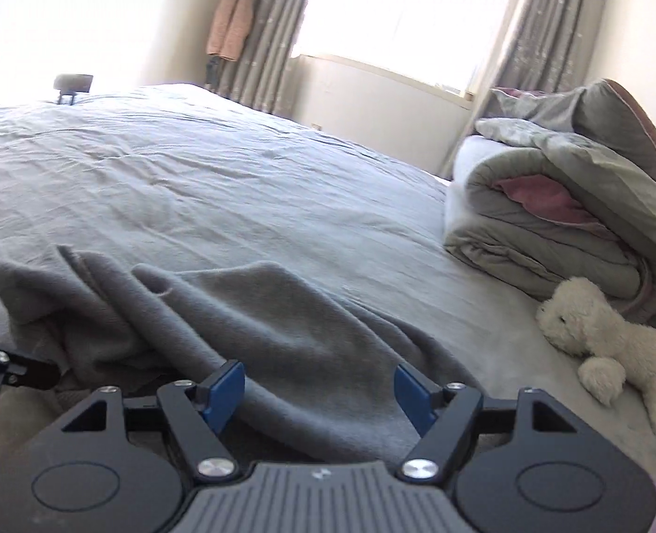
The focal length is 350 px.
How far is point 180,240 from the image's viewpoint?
1.204ft

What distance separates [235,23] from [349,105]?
1095mm

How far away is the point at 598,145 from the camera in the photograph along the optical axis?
42.4 centimetres

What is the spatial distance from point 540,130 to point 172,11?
2.492 meters

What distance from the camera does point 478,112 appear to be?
1961 millimetres

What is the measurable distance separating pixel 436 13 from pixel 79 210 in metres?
2.685

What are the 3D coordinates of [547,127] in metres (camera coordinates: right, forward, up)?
(0.511, 0.645, 0.329)

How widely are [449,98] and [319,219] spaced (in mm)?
2118

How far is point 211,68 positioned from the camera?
2.324 metres

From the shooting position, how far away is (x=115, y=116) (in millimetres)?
836

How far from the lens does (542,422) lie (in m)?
0.073

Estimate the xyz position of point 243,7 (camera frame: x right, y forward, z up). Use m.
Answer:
(-0.616, 2.030, 1.967)

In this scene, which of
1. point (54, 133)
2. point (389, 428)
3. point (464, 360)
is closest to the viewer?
point (389, 428)

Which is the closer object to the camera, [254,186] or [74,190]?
[74,190]

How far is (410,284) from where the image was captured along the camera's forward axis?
453 millimetres

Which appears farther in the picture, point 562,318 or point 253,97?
point 253,97

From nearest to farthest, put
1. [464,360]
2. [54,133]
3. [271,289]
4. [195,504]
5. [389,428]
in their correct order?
[195,504]
[389,428]
[271,289]
[464,360]
[54,133]

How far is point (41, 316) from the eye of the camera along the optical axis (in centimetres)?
16.4

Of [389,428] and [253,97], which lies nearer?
[389,428]

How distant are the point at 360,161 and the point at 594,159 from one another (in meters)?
0.831

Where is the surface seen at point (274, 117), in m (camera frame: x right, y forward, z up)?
(-0.240, 1.471, 0.681)

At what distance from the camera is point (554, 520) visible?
36mm

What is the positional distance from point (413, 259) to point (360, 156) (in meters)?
0.776
